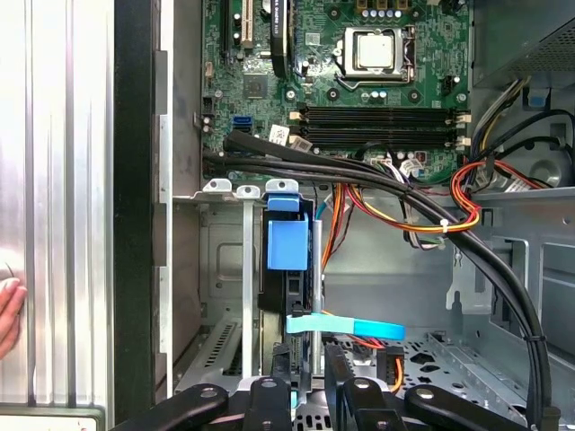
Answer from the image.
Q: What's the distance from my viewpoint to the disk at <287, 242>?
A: approx. 18.8 cm
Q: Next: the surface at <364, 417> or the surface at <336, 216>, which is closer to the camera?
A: the surface at <364, 417>
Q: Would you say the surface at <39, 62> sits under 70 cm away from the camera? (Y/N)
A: Y
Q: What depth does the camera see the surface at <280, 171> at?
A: approx. 25.7 cm
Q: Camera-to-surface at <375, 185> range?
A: approx. 26.8 cm
